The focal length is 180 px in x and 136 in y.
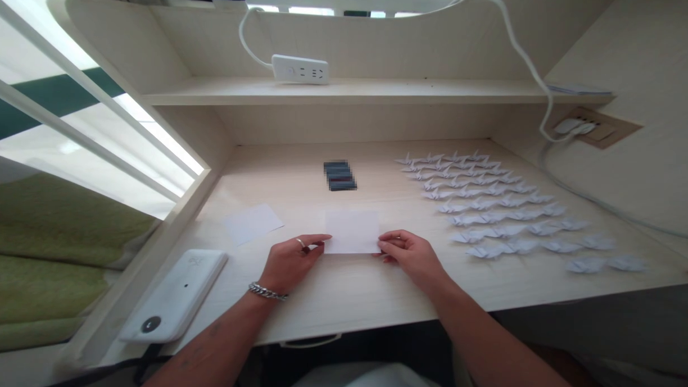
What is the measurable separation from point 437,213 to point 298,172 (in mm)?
399

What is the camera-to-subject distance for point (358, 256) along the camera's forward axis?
306 mm

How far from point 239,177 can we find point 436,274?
535 millimetres

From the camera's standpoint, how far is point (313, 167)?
55.9 centimetres

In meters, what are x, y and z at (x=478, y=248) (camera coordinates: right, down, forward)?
(0.259, 0.140, 0.330)

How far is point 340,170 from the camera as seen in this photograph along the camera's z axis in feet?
1.683

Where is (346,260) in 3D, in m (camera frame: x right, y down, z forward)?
(0.004, 0.155, 0.301)

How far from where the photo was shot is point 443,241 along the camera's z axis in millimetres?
352

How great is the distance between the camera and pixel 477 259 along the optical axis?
0.323m

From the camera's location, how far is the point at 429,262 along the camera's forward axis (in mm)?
249

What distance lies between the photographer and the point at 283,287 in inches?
9.55

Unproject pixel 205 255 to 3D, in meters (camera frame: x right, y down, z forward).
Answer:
(-0.230, 0.138, 0.297)

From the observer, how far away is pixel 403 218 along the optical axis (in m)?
0.401

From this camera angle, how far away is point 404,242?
302mm
